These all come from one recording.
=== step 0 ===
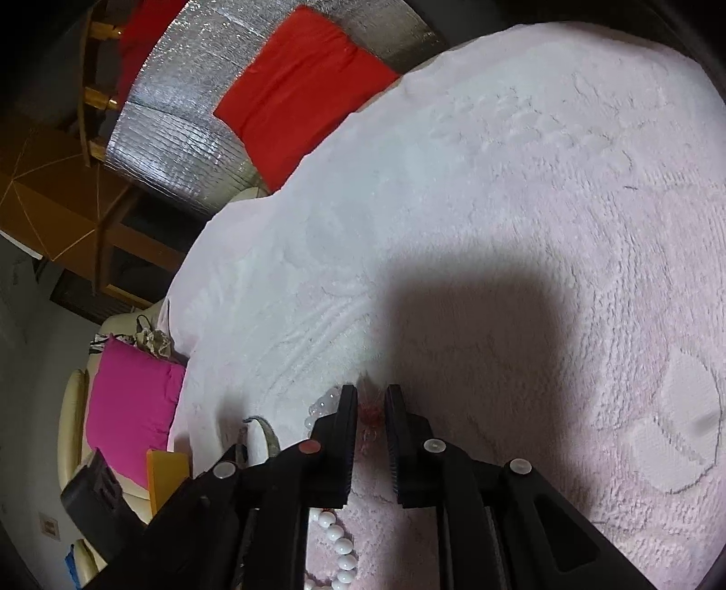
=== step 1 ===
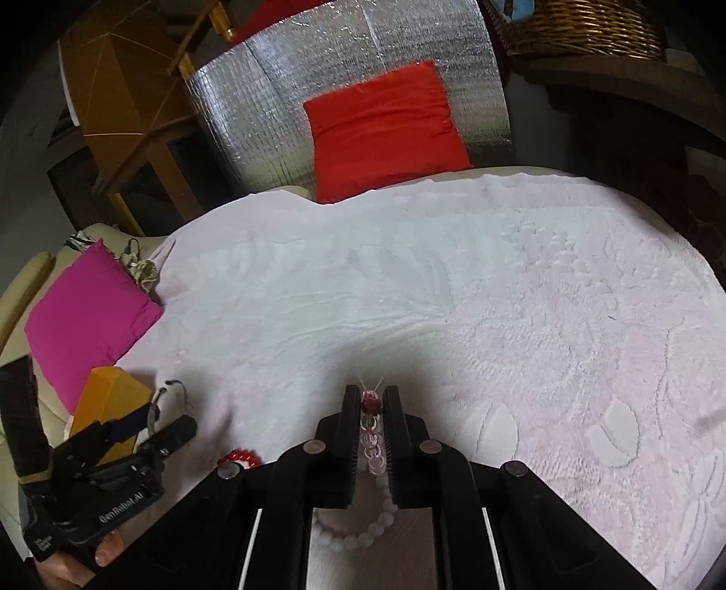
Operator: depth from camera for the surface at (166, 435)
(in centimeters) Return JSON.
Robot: {"estimate_cm": 14.1}
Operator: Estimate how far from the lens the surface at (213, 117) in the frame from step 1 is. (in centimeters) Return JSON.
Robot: {"estimate_cm": 69.0}
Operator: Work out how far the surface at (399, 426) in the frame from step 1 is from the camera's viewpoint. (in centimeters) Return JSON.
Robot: {"estimate_cm": 9.0}
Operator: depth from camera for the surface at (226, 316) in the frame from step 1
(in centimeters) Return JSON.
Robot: {"estimate_cm": 36.4}
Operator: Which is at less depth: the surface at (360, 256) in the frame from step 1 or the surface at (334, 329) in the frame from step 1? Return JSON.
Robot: {"estimate": "surface at (334, 329) in the frame from step 1"}
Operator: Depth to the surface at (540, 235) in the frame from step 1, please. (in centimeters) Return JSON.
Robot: {"estimate_cm": 26.9}
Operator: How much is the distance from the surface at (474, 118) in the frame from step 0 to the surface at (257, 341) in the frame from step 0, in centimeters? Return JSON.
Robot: {"estimate_cm": 27.2}
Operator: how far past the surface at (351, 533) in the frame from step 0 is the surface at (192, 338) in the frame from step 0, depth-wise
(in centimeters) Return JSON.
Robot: {"estimate_cm": 47.8}
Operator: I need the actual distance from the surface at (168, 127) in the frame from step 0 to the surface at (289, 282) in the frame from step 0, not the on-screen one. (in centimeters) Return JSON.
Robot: {"estimate_cm": 85.5}
